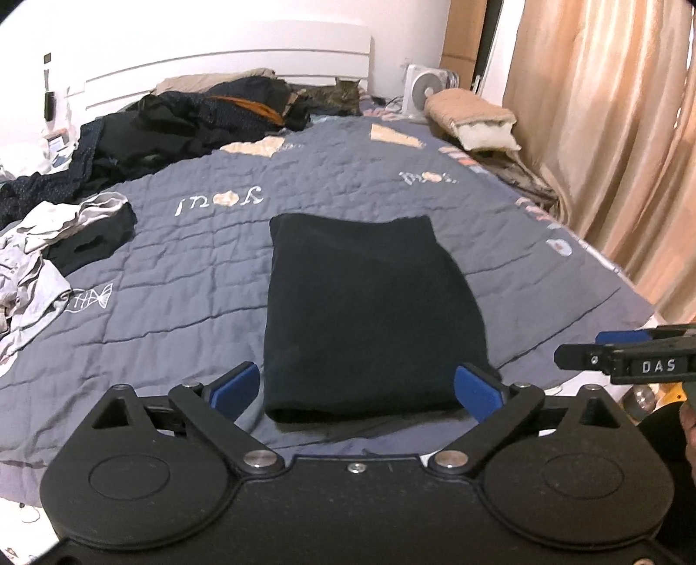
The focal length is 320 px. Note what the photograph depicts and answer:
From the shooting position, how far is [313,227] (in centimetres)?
46.7

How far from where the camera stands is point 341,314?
34.8cm

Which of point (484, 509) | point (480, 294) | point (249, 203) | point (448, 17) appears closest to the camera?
point (484, 509)

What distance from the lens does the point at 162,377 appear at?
1.031 feet

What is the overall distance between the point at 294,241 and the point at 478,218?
1.477 feet

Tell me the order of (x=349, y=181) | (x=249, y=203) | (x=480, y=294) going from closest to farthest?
1. (x=480, y=294)
2. (x=249, y=203)
3. (x=349, y=181)

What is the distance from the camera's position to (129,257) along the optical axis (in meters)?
0.46

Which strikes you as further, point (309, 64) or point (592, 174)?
point (309, 64)

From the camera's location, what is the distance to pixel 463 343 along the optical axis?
339 millimetres

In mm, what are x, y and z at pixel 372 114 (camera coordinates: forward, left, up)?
(1437, -74, 852)

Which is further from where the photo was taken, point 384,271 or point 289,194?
point 289,194

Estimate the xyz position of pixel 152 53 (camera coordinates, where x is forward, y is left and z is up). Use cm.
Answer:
(113.6, 110.0, 126.4)

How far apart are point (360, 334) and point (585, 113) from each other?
1490 mm

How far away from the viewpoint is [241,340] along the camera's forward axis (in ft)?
1.22

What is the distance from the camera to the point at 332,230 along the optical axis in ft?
1.53

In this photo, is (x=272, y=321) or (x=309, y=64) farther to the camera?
(x=309, y=64)

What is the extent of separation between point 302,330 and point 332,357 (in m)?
0.04

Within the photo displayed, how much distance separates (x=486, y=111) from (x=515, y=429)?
1.80m

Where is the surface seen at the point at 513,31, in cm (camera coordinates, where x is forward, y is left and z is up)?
(123.2, -87.5, 143.8)

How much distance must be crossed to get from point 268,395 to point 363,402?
0.295 ft

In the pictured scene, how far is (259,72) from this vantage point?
1319 millimetres

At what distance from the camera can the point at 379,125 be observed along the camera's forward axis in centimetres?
123.8

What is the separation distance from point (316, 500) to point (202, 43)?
1.97 m
